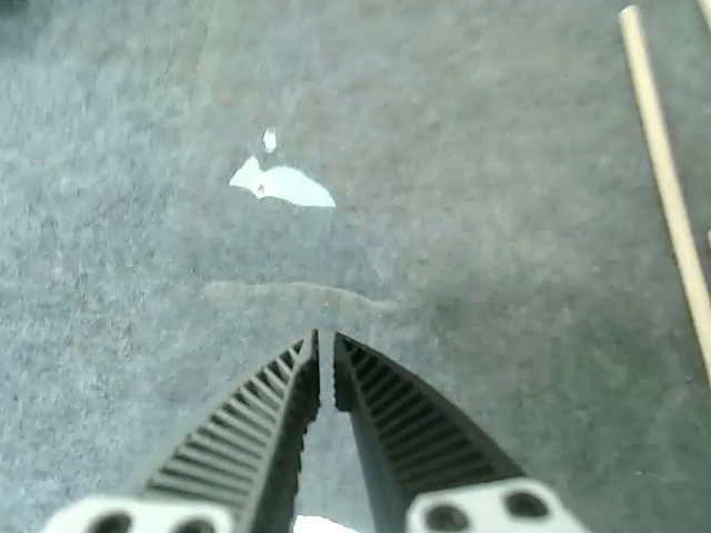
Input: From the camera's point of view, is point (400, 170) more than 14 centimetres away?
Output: Yep
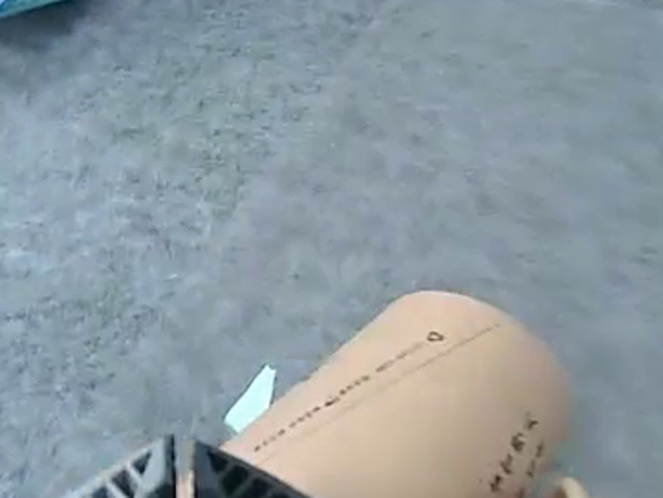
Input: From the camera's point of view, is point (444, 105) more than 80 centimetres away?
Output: Nope
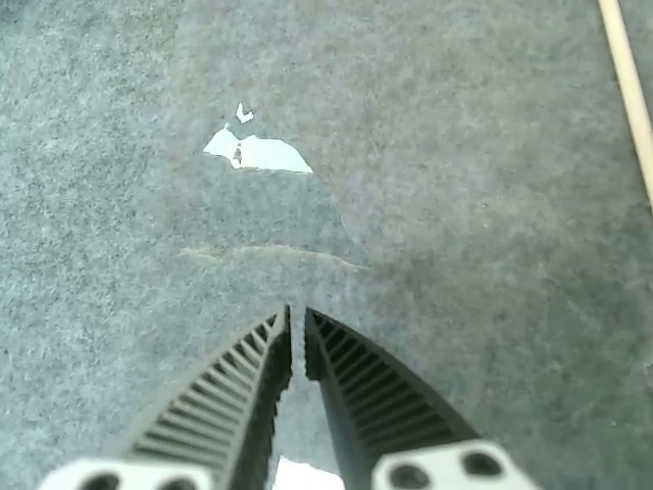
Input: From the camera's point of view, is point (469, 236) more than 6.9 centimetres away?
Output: Yep
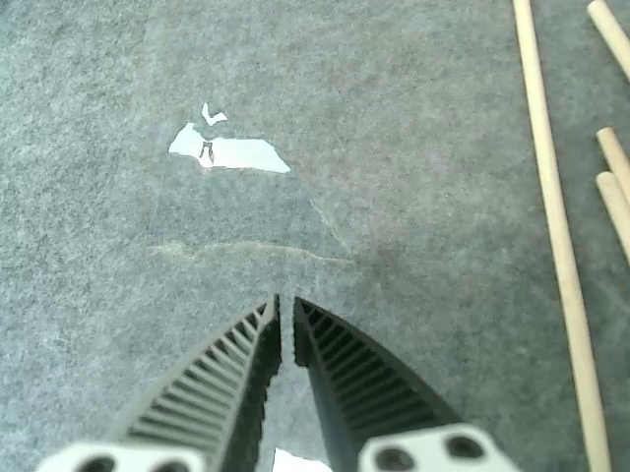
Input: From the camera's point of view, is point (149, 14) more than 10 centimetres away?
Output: Yep
